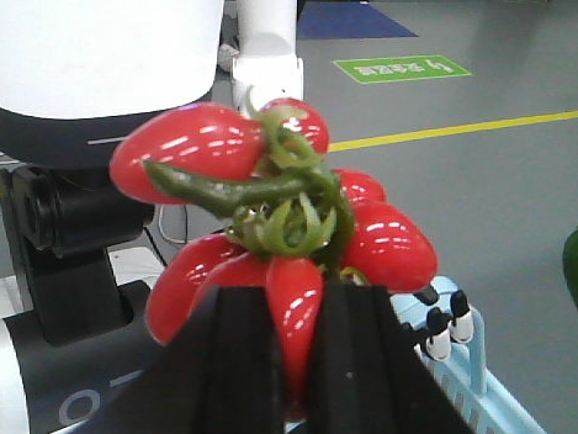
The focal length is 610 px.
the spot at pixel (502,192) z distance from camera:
2.32 m
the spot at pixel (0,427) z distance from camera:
0.88 m
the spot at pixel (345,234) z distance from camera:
0.15 m
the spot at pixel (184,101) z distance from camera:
0.61 m
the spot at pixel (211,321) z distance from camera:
0.10 m
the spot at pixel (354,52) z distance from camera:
3.36 m
